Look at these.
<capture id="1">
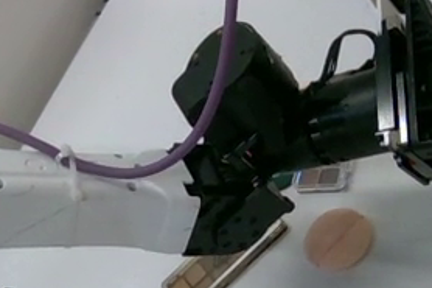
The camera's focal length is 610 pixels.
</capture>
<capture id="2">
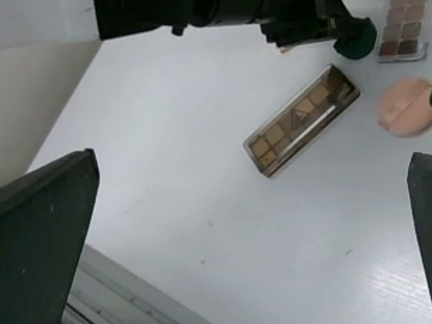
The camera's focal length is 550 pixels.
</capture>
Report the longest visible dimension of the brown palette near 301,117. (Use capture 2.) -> approximately 13.1 centimetres
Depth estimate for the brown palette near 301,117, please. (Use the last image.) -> approximately 57.1 centimetres
